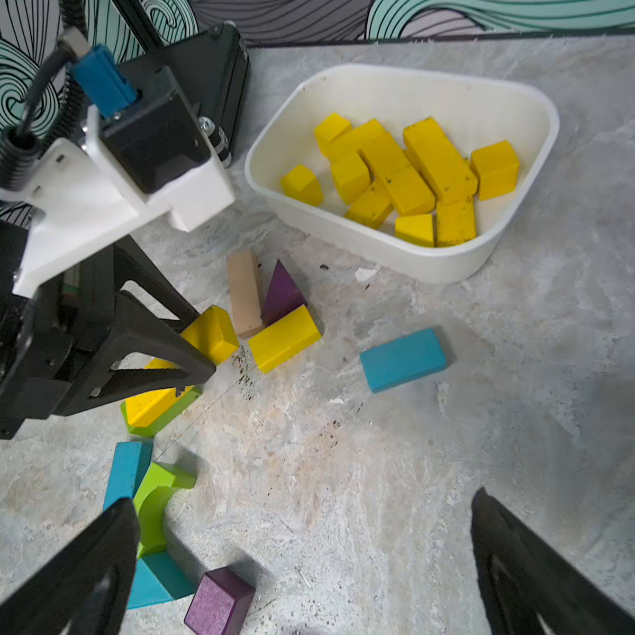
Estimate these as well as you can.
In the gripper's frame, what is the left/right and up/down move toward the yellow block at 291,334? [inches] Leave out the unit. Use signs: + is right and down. (-0.2, 2.6)
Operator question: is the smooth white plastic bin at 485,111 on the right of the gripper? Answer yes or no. yes
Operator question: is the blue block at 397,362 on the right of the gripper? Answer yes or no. yes
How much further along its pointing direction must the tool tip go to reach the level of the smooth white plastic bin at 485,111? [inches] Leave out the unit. 11.3
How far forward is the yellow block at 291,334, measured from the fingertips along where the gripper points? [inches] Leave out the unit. 8.3
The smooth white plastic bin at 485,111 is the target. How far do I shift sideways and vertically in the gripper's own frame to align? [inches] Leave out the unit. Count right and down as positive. (6.3, -3.8)
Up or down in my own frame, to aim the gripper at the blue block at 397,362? down
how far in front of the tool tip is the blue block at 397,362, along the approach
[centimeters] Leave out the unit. 16.8
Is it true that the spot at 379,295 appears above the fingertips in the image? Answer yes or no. yes
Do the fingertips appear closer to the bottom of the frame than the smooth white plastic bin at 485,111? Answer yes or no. yes
